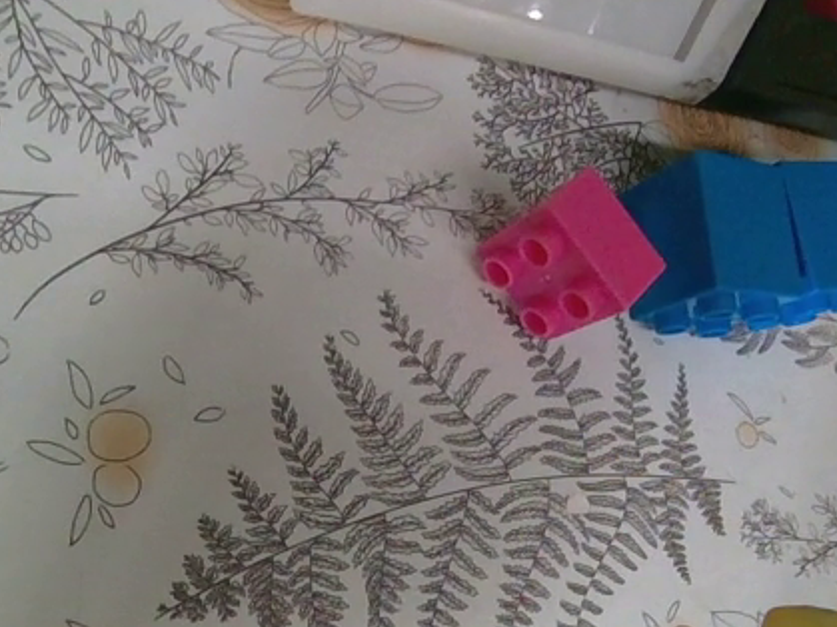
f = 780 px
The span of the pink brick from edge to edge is 3.6 cm.
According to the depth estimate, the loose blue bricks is 20.3 cm from the camera.
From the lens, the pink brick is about 18.2 cm away.
